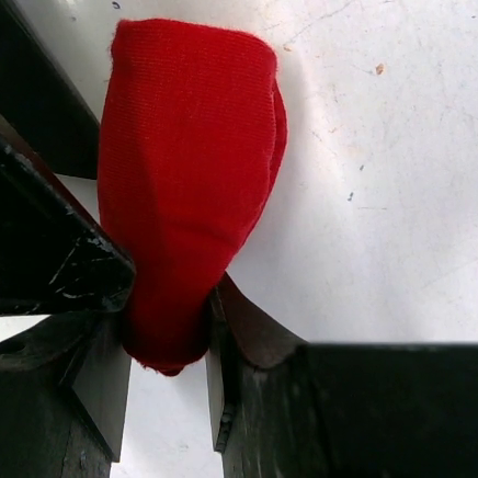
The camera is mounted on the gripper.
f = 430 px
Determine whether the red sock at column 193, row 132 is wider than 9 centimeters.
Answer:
Nope
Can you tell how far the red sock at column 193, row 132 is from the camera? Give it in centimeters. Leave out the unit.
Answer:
9.6
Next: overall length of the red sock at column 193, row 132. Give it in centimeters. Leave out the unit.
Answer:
8.3
